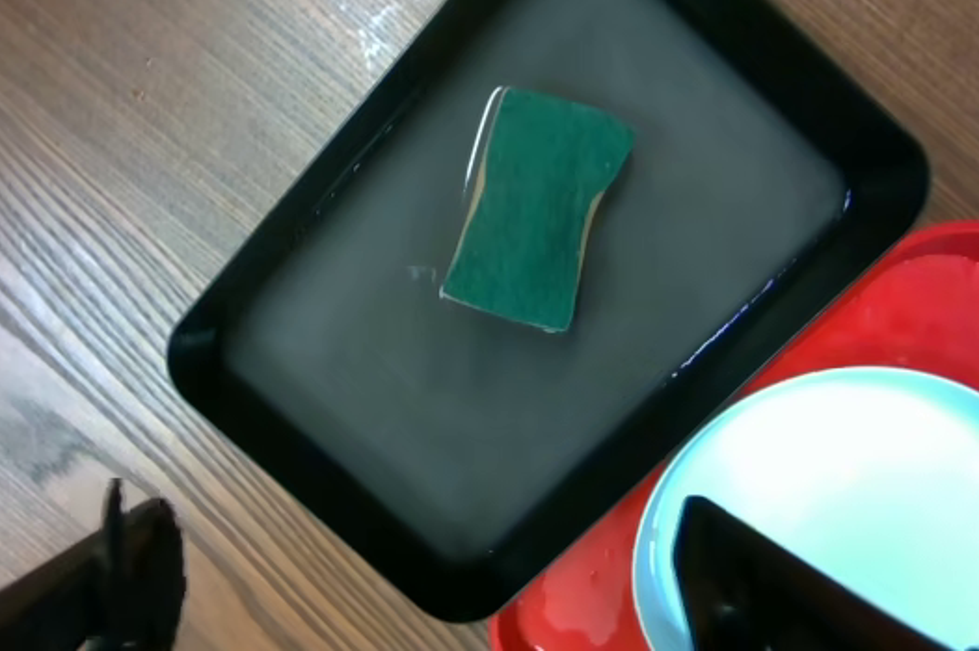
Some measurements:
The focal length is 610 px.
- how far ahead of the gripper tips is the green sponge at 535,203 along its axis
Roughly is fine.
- 17 cm more.
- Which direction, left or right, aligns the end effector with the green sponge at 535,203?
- The green sponge at 535,203? right.
